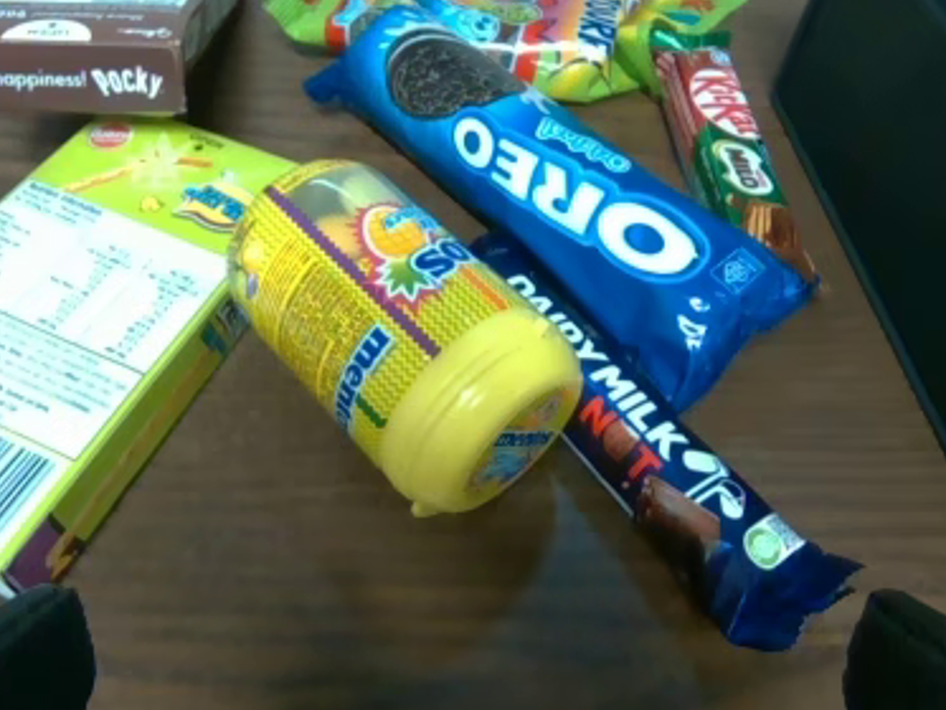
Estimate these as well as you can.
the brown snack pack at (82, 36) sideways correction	left by 0.113 metres
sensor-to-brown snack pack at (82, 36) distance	0.243 metres
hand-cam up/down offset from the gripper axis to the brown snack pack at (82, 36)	up by 0.046 metres
